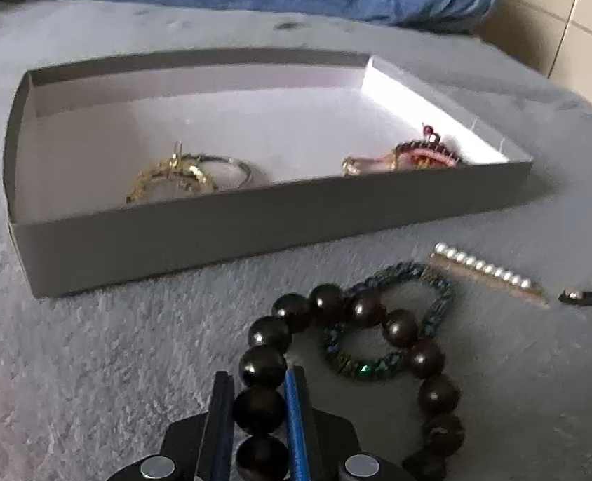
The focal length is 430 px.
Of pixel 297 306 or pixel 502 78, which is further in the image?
pixel 502 78

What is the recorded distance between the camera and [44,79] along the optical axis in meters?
0.245

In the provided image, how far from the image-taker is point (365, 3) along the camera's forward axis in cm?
87.6

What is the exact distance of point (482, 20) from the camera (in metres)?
0.936

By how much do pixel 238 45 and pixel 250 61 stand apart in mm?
173

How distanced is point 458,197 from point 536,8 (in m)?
1.644

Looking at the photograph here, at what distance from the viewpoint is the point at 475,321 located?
6.90 inches

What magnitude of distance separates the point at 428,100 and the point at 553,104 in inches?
18.06

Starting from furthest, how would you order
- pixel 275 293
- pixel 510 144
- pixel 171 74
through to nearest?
pixel 171 74 → pixel 510 144 → pixel 275 293

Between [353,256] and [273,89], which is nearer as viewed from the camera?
[353,256]

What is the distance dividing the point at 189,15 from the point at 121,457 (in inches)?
25.91

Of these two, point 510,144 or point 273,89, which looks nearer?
point 510,144

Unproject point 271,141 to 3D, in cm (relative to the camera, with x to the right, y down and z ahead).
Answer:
(-1.5, -6.3, 26.9)

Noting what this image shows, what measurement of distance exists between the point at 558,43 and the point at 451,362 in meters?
1.642

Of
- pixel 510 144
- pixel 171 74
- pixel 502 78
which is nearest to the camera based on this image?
pixel 510 144

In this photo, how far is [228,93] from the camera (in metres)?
0.321

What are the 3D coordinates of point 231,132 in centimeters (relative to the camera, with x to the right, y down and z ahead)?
(-4.0, -6.9, 26.9)

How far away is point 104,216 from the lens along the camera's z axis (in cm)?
13.2

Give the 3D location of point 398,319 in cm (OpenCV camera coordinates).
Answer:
(3.7, 2.7, 14.9)

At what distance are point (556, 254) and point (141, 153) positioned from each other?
10.13 inches

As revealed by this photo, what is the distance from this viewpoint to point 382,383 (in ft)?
0.468

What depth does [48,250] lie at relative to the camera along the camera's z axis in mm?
129

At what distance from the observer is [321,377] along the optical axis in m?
0.141
